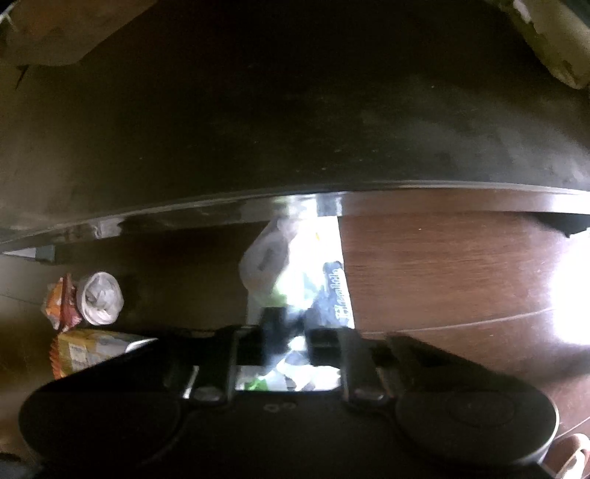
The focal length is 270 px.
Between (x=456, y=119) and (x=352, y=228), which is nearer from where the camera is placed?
(x=456, y=119)

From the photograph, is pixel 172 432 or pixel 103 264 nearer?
pixel 172 432

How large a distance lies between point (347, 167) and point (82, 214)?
112 mm

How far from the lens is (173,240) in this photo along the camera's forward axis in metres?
0.196

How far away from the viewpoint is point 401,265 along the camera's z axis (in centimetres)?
16.7

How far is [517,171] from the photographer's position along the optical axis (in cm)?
6.5

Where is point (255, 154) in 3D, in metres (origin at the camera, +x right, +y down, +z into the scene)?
(-0.011, -0.029, 0.079)

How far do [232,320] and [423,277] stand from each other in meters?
0.132

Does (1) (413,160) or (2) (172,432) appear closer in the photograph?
(2) (172,432)

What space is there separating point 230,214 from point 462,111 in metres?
0.091

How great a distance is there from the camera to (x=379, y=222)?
6.75 inches

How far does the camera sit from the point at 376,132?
72mm

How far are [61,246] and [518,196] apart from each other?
14.92 inches

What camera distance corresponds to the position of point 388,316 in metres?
0.165

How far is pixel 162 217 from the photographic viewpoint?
10.0cm

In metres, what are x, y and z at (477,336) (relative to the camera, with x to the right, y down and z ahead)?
(0.130, 0.061, 0.153)

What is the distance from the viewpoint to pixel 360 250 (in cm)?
17.2

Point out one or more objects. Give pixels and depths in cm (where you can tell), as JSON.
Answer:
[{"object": "crumpled clear plastic wrapper", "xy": [305, 272]}, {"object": "crumpled cup", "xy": [101, 299], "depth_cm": 18.6}, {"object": "yellow carton", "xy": [92, 349], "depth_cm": 16.3}, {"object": "wooden floor", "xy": [442, 276], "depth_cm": 16.1}]
